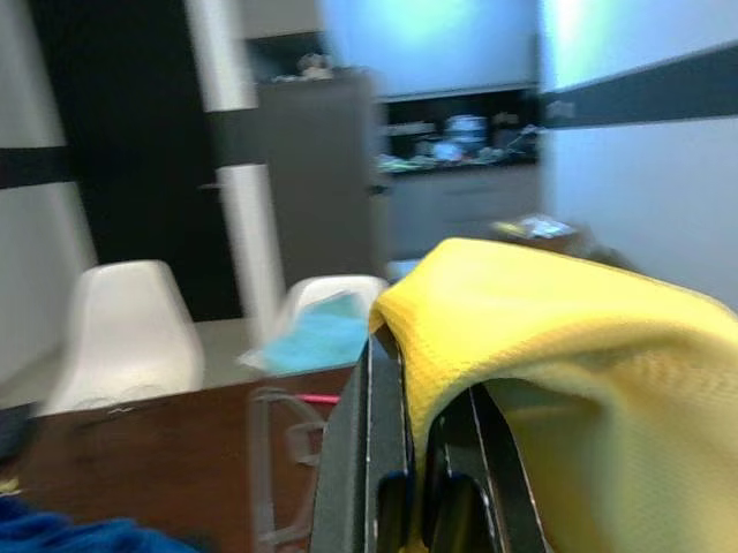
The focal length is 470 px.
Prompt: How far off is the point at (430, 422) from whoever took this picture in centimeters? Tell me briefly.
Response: Estimated at 7.1 centimetres.

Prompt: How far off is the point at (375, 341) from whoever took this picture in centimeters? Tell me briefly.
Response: Estimated at 8.9 centimetres.

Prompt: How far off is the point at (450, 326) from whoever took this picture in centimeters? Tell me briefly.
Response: Estimated at 8.0 centimetres.

